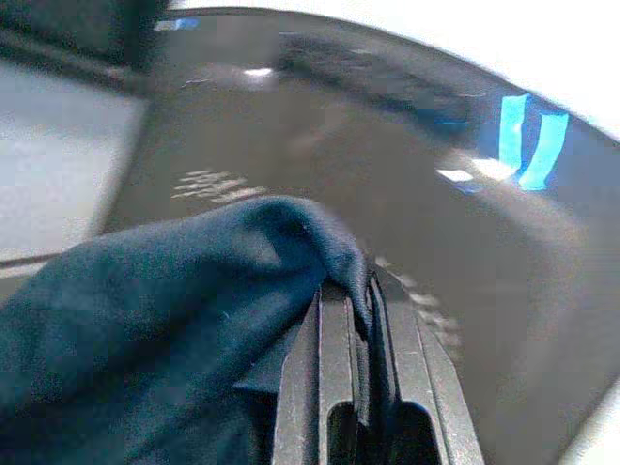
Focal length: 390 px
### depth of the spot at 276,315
Maybe 98 mm.

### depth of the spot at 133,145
Maybe 375 mm.

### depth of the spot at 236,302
Maybe 105 mm.

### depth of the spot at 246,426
Maybe 98 mm.

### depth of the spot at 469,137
Maybe 228 mm.

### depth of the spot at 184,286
Maybe 107 mm.

